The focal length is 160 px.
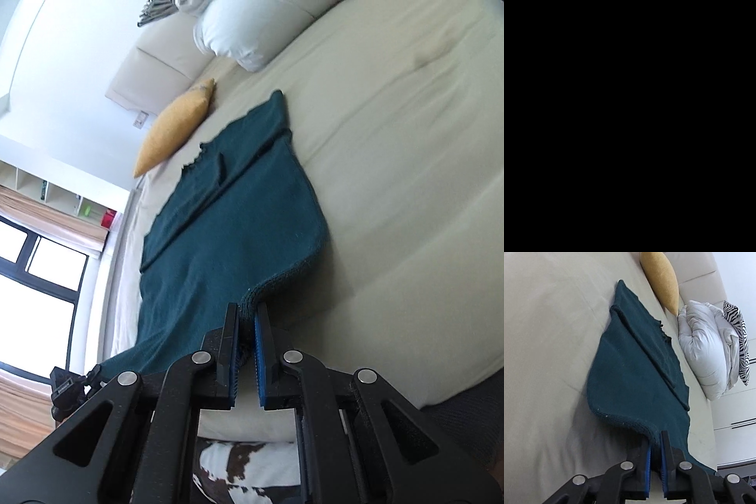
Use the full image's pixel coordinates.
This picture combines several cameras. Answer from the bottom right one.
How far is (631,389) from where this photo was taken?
292mm

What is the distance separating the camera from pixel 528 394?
0.448 feet

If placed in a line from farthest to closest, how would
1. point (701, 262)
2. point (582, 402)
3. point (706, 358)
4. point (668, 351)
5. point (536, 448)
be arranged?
point (701, 262) → point (706, 358) → point (668, 351) → point (582, 402) → point (536, 448)

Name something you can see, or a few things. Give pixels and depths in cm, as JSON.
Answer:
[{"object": "dark teal knit garment", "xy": [638, 370], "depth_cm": 33.7}, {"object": "mustard cushion", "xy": [661, 277], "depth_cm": 61.2}, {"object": "zebra pillow", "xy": [740, 337], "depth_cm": 75.6}, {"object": "white duvet", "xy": [707, 350], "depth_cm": 77.3}, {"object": "cream bed", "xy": [525, 344], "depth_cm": 14.5}]

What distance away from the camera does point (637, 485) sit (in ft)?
0.211

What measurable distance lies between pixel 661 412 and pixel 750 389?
207.4 cm

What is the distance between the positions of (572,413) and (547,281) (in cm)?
19.7

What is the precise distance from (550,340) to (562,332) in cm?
2.5

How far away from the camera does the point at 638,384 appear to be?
31.9 cm

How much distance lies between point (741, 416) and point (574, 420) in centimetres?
214.0

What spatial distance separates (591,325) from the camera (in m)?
0.253

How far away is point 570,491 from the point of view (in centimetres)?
5.6

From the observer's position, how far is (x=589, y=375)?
22.0 cm

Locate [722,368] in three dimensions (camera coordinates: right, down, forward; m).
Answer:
(0.573, -0.070, 0.858)

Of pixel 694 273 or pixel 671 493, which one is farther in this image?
pixel 694 273

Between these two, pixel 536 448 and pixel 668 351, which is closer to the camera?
pixel 536 448

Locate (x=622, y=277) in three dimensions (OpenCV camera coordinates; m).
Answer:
(-0.036, -0.310, 0.413)

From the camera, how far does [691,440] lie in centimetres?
57.0
